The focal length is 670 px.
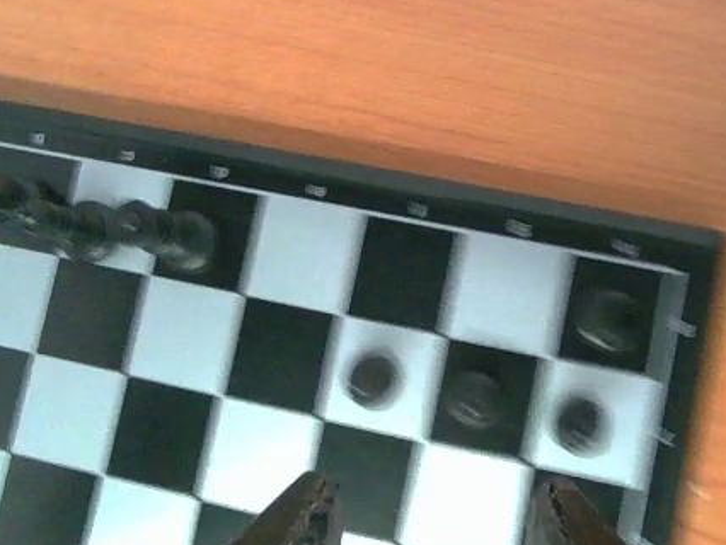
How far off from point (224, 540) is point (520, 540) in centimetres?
8.8

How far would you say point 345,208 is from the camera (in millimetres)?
206

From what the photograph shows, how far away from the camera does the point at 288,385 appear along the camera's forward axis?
204mm

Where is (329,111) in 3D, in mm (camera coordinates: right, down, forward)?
(-11, -54, 226)

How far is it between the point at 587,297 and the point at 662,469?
0.054 m

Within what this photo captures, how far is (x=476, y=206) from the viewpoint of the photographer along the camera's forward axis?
19.9 cm

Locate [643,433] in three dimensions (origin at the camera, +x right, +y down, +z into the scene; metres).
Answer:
(0.081, 0.047, 0.185)

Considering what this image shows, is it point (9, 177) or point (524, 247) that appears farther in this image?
point (9, 177)

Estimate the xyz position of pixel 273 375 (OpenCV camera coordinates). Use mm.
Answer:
(-27, 31, 206)

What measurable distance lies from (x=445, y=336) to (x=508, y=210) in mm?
42

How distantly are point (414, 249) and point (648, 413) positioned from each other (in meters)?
0.083

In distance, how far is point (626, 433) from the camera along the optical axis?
0.186m

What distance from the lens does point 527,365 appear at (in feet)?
0.630

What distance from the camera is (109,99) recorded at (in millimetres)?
241

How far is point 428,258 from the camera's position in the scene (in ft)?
0.657

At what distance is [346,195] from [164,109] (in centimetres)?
7.7

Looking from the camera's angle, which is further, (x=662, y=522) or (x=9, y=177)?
(x=9, y=177)

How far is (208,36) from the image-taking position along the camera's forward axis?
23.7 cm

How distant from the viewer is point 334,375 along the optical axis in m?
0.202

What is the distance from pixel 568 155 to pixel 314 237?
0.280 ft

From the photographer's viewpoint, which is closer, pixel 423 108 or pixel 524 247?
pixel 524 247
